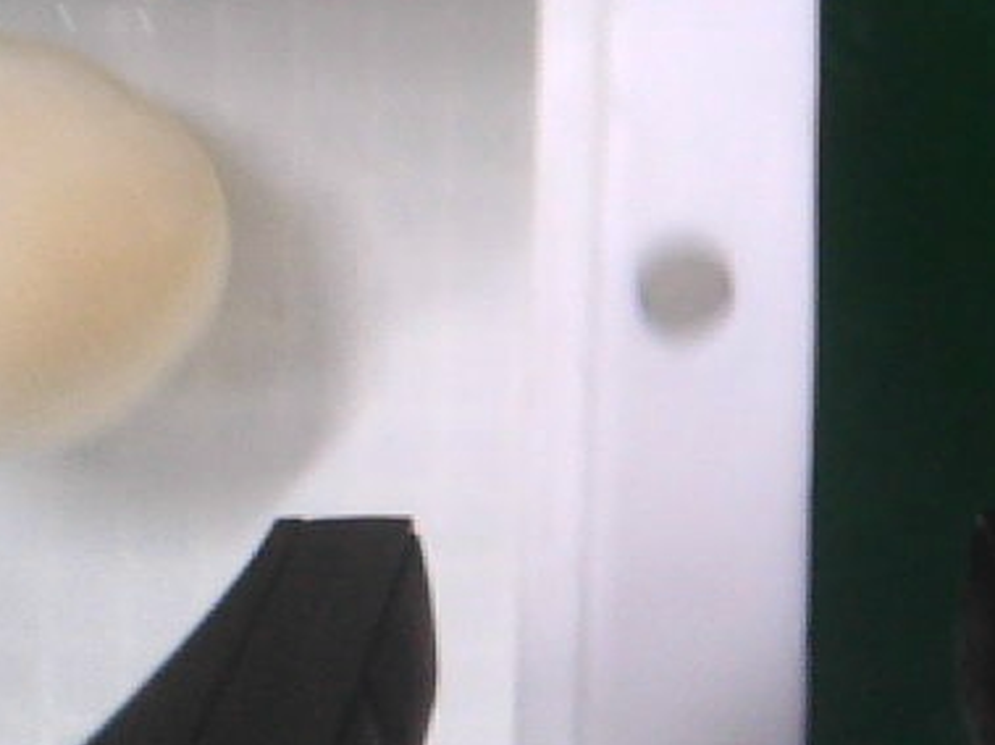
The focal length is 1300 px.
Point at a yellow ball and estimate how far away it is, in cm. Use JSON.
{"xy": [11, 237], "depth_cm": 22.9}
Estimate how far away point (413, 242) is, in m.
0.30
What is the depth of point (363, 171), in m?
0.30
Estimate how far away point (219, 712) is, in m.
0.08
